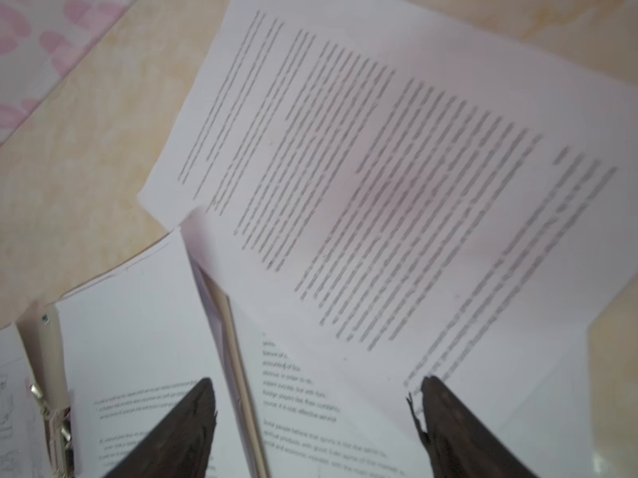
The range from the camera to the surface at column 420, row 26 is 15.5 cm.
Comparing the surface at column 173, row 315 with the surface at column 144, row 80, the nearer to the camera is the surface at column 173, row 315.
The distance between the lens and the surface at column 25, row 126 is 34.6 cm.
In terms of distance to the camera, between the surface at column 154, row 360 and the surface at column 467, row 448 the larger belongs to the surface at column 154, row 360.
